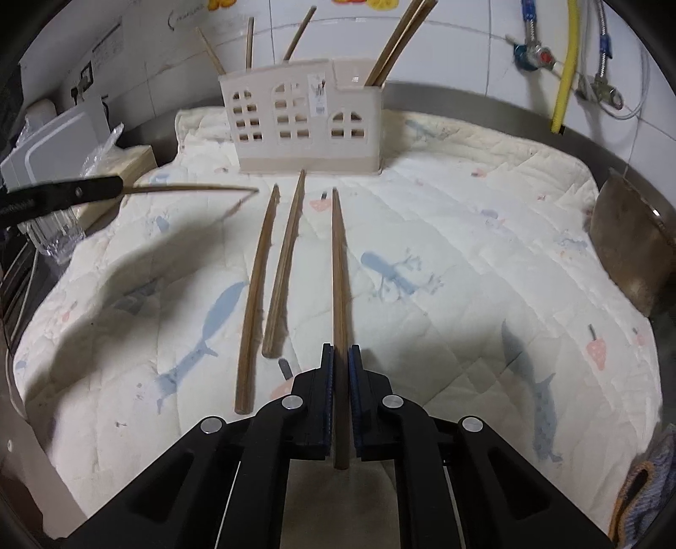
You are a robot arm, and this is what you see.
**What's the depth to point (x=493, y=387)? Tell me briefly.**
From the viewpoint of this photo, point (x=493, y=387) is 4.5 inches away.

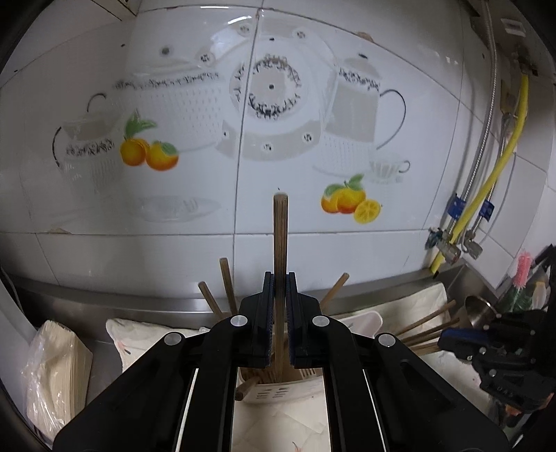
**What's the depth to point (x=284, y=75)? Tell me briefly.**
From the viewpoint of this photo, point (x=284, y=75) is 6.6 inches away.

